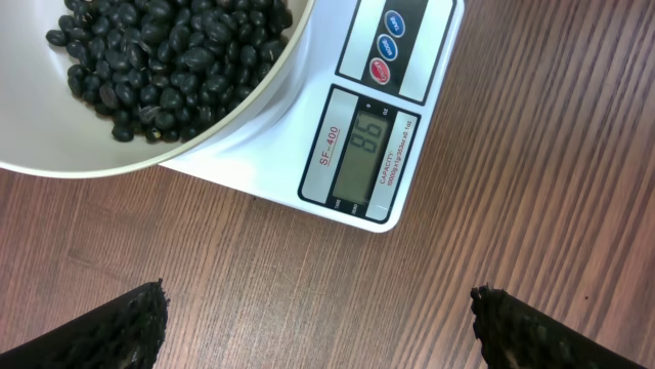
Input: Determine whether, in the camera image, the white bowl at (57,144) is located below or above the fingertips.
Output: The white bowl at (57,144) appears above the fingertips in the camera image.
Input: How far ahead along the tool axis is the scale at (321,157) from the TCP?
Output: 10.6 centimeters along the approach axis.
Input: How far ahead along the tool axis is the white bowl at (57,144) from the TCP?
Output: 6.0 centimeters along the approach axis.
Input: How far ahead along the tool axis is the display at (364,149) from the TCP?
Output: 11.1 centimeters along the approach axis.
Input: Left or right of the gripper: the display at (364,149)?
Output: Right, as far as I can tell.
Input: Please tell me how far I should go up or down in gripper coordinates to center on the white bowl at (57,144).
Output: Go 2.7 centimeters up.
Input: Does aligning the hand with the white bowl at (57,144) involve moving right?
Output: No.
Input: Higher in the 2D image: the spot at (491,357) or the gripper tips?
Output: The gripper tips are higher in the 2D image.
